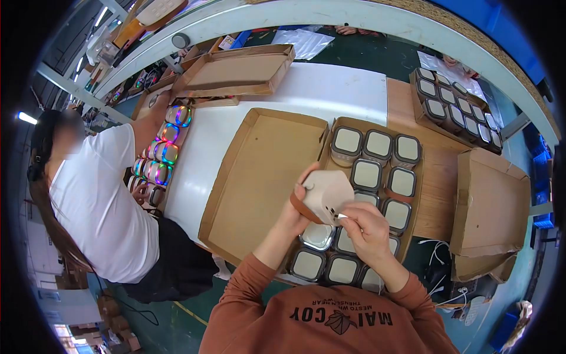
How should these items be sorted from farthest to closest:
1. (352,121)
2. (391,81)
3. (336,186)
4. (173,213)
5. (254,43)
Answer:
(254,43) > (173,213) > (391,81) > (352,121) > (336,186)

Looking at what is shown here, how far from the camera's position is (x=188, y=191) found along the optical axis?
68.5 centimetres

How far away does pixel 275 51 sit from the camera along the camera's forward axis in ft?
2.00

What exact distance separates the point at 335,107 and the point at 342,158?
0.21 m

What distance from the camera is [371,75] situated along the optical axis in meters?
0.59

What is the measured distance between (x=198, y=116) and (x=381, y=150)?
0.76 metres

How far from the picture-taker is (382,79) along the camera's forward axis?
57.1 cm

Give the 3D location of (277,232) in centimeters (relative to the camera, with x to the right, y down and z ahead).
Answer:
(-2.4, 9.1, 34.3)

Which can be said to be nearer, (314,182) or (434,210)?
(314,182)

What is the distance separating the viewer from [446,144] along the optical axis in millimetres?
474

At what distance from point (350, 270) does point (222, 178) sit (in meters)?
0.50

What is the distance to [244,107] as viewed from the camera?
0.68 metres

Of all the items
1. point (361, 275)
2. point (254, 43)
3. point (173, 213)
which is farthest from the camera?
point (254, 43)

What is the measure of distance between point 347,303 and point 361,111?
1.927 feet

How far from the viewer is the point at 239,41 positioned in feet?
2.58

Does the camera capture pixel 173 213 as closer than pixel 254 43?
Yes

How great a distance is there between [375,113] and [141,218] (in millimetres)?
840

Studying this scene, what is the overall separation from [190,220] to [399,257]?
0.76 m

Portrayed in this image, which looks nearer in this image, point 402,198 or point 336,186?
point 336,186

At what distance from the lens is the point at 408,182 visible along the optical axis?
1.376 ft

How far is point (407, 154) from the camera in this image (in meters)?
0.43

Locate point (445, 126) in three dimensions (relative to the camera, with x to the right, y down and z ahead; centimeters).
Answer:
(54.4, -20.9, 42.8)

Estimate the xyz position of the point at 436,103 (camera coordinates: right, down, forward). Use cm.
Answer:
(51.6, -28.9, 42.8)
